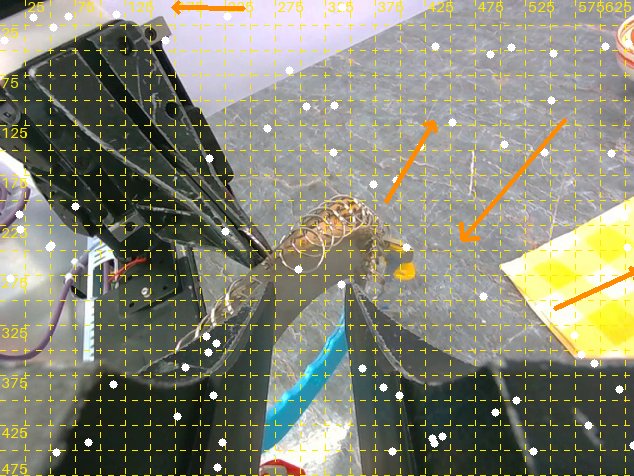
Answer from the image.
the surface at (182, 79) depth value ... 0.664 metres
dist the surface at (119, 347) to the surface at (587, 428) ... 0.428 metres
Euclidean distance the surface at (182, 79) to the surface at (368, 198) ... 0.439 metres
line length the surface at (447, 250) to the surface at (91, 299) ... 0.395 metres
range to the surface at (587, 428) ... 0.031 metres
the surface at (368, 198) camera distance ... 0.424 metres
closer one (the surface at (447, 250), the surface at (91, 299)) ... the surface at (447, 250)
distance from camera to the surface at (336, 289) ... 0.363 metres
